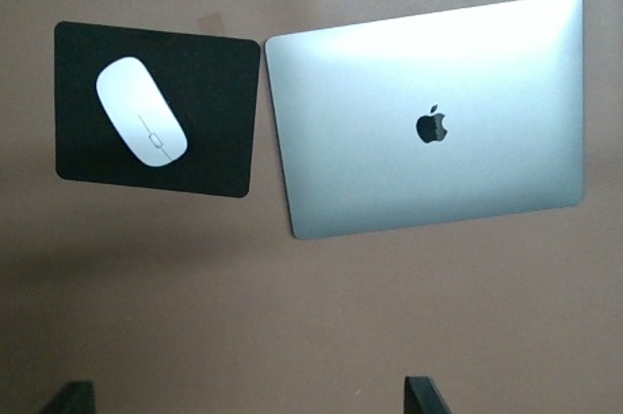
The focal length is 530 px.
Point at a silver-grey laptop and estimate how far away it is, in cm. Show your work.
Location: (436, 118)
Edges: (279, 140), (582, 97)
Apparent size = sqrt((582 - 279)**2 + (140 - 97)**2) = 306 px
Real size ~ 30.2 cm
Distance from the camera = focal length * real size / apparent size = 530 * 30.2 / 306 = 52.3 cm
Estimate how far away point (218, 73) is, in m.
0.523
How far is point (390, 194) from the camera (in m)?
0.545
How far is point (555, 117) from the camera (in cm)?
51.9
